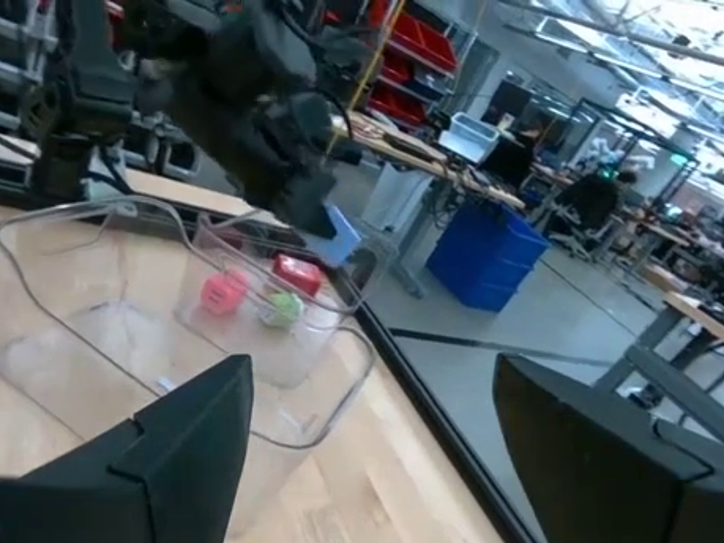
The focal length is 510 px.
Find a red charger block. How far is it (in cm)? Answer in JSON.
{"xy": [223, 291], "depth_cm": 48.7}
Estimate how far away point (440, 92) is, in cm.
504.2
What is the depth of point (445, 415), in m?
0.543
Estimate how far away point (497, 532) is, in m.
0.453
